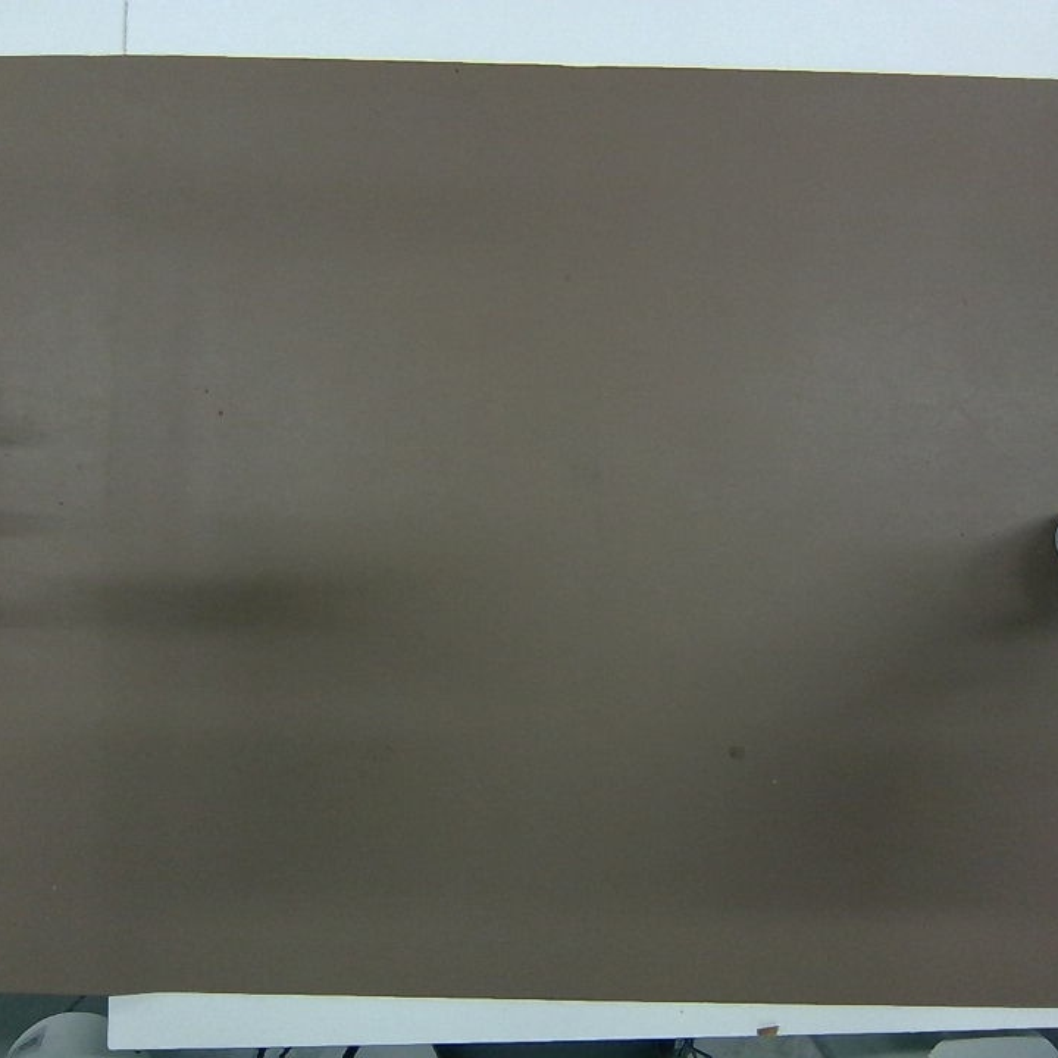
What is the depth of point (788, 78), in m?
0.886
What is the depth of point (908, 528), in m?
0.851
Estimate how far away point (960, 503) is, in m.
0.852
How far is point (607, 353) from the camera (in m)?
0.868
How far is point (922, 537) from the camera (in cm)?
85.1
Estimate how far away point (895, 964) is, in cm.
82.0
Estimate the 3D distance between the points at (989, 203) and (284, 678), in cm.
73.8
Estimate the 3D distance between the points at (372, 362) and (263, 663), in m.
0.273
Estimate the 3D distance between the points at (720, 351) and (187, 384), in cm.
46.0
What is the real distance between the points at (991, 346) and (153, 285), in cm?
72.9
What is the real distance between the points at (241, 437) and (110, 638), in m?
0.200
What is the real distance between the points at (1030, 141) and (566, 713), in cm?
64.4
